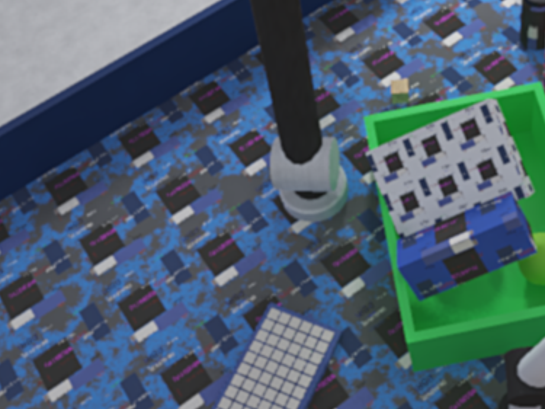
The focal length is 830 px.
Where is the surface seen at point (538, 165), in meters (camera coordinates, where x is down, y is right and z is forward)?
(-0.066, 0.454, 1.372)

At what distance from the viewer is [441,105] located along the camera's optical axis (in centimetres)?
133.6

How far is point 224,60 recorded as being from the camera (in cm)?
162.9

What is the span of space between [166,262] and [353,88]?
465 mm

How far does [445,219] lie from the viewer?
121.8cm

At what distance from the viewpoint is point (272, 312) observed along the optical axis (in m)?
1.33

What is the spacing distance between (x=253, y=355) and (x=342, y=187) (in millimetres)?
312

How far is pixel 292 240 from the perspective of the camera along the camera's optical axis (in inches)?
55.42

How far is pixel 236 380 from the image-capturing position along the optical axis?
4.225ft

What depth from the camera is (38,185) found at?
158.4 cm

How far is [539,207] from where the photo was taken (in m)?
1.33

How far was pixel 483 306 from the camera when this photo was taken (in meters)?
1.27

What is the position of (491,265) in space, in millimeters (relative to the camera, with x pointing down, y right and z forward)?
(88, 311, 1154)

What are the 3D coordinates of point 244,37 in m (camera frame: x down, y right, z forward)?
(-0.324, -0.053, 1.613)
